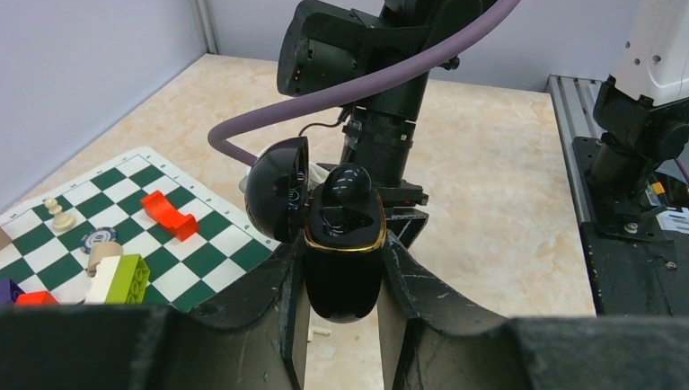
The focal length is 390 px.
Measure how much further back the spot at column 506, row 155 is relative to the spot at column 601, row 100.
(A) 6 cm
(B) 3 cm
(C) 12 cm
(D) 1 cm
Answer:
(C)
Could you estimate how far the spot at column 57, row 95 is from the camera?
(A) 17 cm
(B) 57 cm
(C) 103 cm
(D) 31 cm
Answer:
(B)
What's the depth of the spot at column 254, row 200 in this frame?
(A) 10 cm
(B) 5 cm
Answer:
(A)
